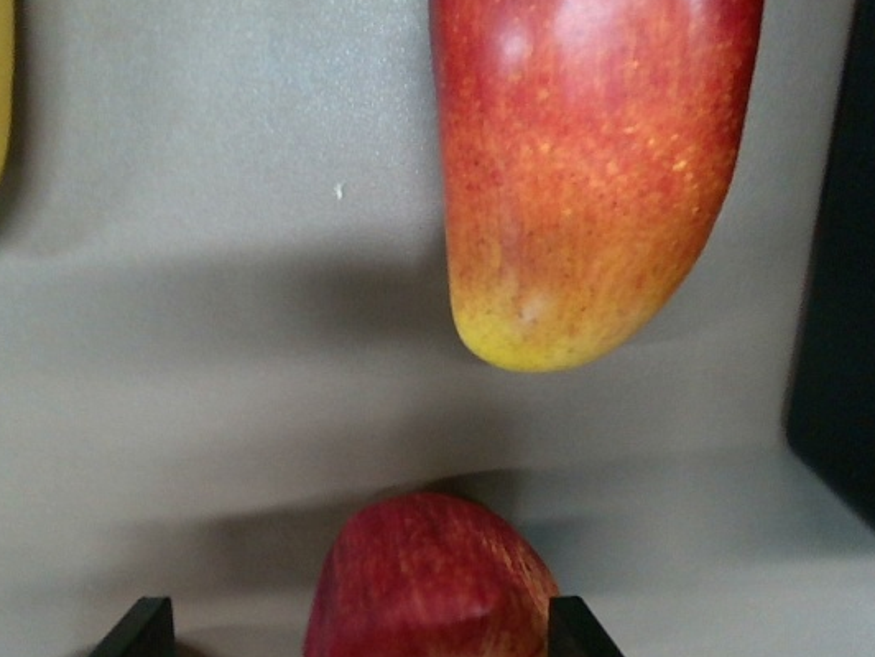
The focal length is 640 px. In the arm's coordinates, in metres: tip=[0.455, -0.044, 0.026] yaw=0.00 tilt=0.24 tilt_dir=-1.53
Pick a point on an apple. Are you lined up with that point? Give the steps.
Apple: at (435, 647)
Spot straight below the gripper: (364, 609)
Gap right in the image ≈ 0.017 m
Gap up in the image ≈ 0.009 m, after correcting for the viewing angle (in raw pixels, the point is below the landing spot)
Image right, in the arm's axes = (cos(yaw), sin(yaw)) = (cos(0.00), sin(0.00)) = (1.000, 0.000)
Image up, in the arm's axes = (-sin(yaw), cos(yaw)) = (0.000, 1.000)
Move = gap right · image right + gap up · image up = 0.017 · (1.000, 0.000) + 0.009 · (0.000, 1.000) = (0.017, 0.009) m
Target = tip + move = (0.455, -0.044) + (0.017, 0.009) = (0.472, -0.035) m
Length of the move = √(0.017² + 0.009²) = 0.019 m
Lined up (within 0.02 m)? 0.019 < 0.02, so yes
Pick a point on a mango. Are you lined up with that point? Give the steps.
Mango: at (589, 153)
Spot straight below the gripper: (364, 609)
Gap right in the image ≈ 0.045 m
Gap up in the image ≈ 0.110 m
Image right, in the arm's axes = (cos(yaw), sin(yaw)) = (cos(0.00), sin(0.00)) = (1.000, 0.000)
Image up, in the arm's axes = (-sin(yaw), cos(yaw)) = (0.000, 1.000)
Move = gap right · image right + gap up · image up = 0.045 · (1.000, 0.000) + 0.110 · (0.000, 1.000) = (0.045, 0.110) m
Target = tip + move = (0.455, -0.044) + (0.045, 0.110) = (0.500, 0.066) m
Length of the move = √(0.045² + 0.110²) = 0.119 m
Lined up (within 0.02 m)? 0.119 ≥ 0.02, so no
